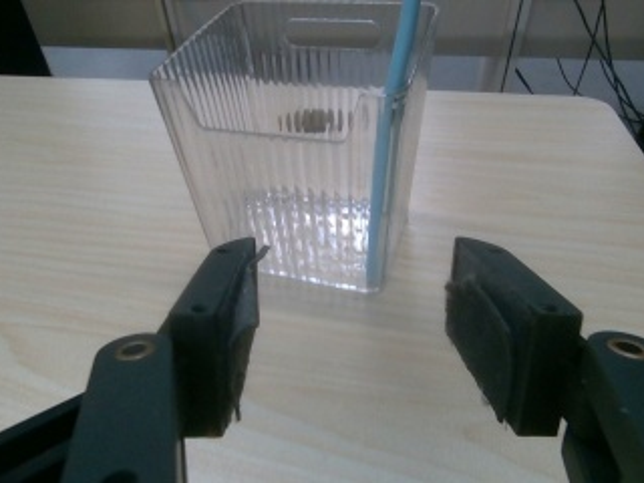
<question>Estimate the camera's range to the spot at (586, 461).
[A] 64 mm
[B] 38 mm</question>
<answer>A</answer>
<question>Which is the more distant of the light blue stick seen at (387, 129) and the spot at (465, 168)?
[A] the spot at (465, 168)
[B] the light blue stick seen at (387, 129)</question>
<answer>A</answer>
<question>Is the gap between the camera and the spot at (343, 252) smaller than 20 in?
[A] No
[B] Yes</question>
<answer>B</answer>
